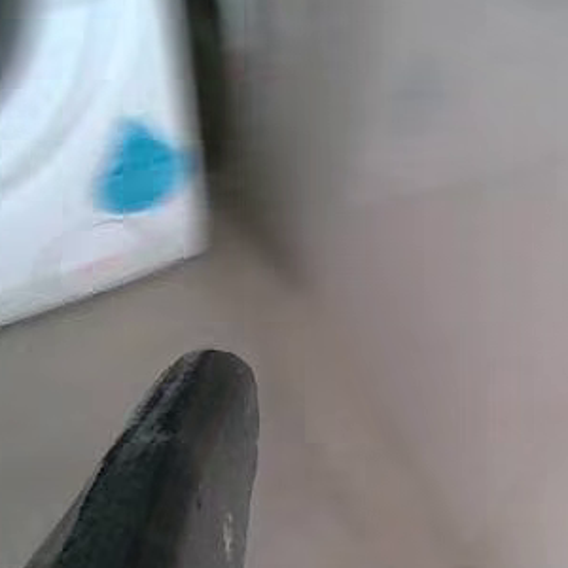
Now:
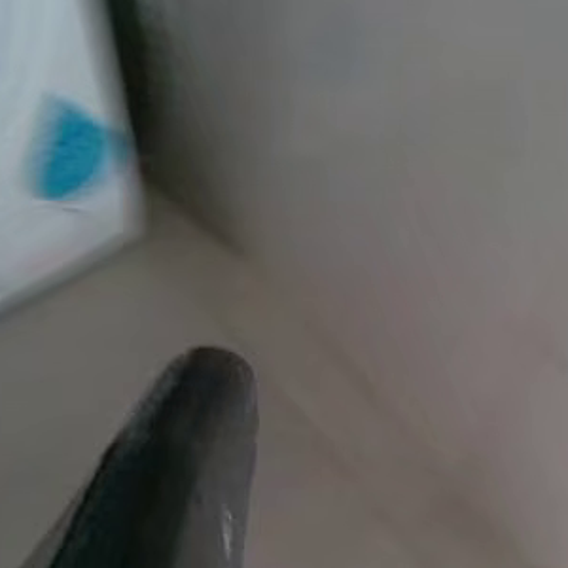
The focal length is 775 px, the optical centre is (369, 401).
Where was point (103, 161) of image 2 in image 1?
[171, 181]
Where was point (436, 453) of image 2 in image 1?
[453, 525]
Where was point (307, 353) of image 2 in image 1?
[342, 398]
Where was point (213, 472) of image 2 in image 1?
on the gripper
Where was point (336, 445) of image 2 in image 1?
[353, 498]
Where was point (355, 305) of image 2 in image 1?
[395, 363]
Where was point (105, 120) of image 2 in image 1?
[176, 141]
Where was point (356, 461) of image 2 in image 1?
[372, 517]
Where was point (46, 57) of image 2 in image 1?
[129, 79]
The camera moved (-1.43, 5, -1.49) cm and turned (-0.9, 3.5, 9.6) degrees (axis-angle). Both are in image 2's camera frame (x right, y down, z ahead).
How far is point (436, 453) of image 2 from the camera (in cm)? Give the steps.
Match in image 1: (453, 525)
Lens distortion: small
Without the rotation = (453, 525) rotated by (0.9, -3.5, -9.6) degrees = (424, 500)
Parallax in y = 500 − 453 = 47 px
Pixels from centre = 500 − 401 = 99 px
Depth = (focal length × move down − pixels from centre × move ahead) ÷ parallax = (775 × 5 − 99 × (-1.49)) ÷ 47 = (3875 − (-147.51)) ÷ 47 = 4022.51 ÷ 47 = 85.6 cm
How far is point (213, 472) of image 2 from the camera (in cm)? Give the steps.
Match in image 1: it moves with the camera, so can't triangulate
Depth ≈ 7.4 cm
